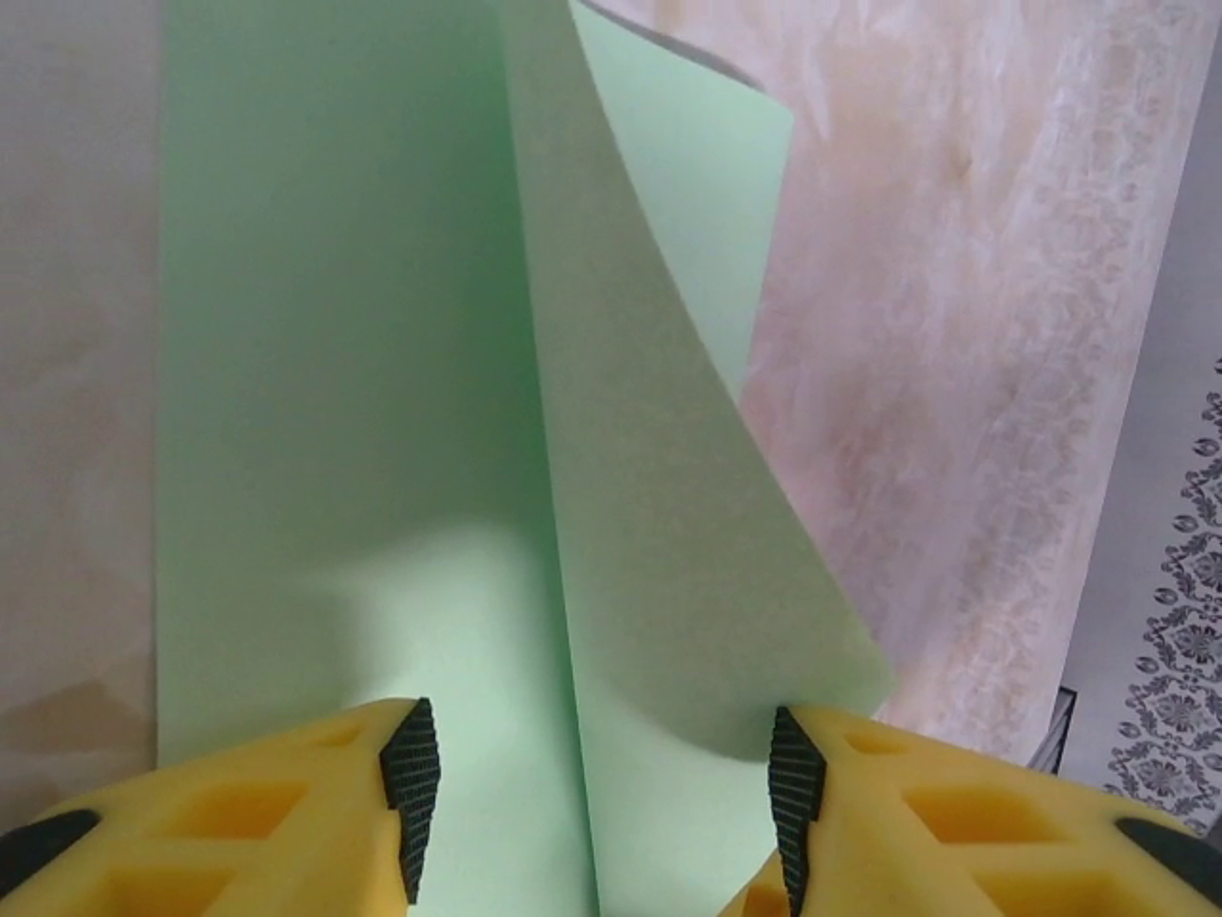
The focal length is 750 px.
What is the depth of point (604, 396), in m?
0.085
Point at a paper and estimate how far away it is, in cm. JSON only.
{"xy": [375, 344], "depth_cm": 9.1}
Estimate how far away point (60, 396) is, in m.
0.069
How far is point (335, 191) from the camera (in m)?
0.083
